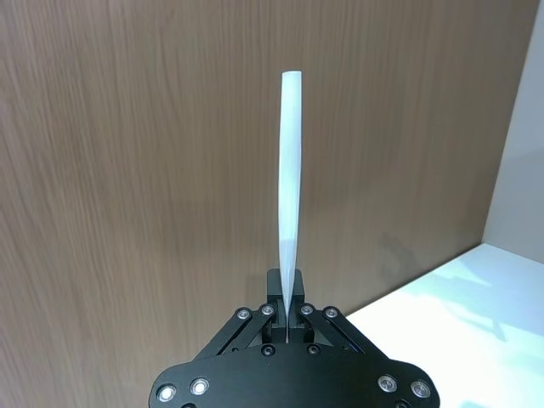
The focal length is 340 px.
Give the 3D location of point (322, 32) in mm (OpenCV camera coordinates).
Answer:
(52, -175, 337)

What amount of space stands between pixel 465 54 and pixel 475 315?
398mm

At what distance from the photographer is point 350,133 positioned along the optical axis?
0.40 meters

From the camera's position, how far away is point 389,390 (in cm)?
11.9

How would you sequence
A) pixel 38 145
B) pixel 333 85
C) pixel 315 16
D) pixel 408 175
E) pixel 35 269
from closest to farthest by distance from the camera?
pixel 38 145
pixel 35 269
pixel 315 16
pixel 333 85
pixel 408 175

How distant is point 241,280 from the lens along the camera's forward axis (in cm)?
37.3

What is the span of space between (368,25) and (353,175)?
0.566 feet

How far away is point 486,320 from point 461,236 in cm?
20.7

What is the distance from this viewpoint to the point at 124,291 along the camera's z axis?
11.70 inches

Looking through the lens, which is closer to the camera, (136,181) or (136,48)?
(136,48)

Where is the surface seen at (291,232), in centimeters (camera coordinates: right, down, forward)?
(0.9, 1.2, 15.4)

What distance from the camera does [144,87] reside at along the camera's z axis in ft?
0.84

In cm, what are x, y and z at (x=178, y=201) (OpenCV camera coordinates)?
(-8.3, -0.4, 30.2)

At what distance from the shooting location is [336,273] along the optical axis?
46.8 centimetres

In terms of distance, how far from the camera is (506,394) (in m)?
0.39

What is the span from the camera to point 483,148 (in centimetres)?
61.3

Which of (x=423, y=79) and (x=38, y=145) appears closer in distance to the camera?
(x=38, y=145)

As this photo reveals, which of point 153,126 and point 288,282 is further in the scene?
point 153,126

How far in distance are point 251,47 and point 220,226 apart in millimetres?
170

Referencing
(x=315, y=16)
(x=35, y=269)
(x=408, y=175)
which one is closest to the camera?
(x=35, y=269)

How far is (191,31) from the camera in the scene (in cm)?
26.5

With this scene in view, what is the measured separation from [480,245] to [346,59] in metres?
0.59

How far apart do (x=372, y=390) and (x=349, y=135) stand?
0.33 metres
